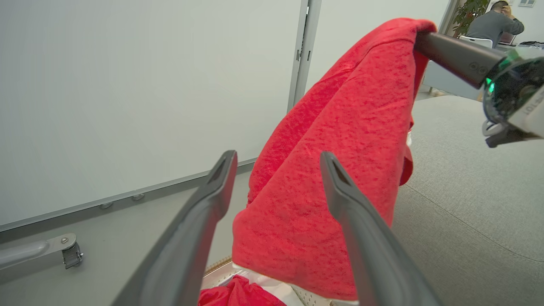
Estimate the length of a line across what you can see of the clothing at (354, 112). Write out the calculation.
True size: about 21.0 cm
Endpoints: (287, 283), (391, 20)
Size in the image = sqrt((391 - 287)^2 + (283 - 20)^2) = 283 px
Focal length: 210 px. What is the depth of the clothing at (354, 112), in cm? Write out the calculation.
Depth = focal length * true size / size in the image = 210 * 21.0 / 283 = 15.6 cm
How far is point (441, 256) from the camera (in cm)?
35.3
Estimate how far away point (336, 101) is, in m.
0.15
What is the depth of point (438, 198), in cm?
37.7
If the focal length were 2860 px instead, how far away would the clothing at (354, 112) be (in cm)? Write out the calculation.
Depth = focal length * true size / size in the image = 2860 * 21.0 / 283 = 212.2 cm
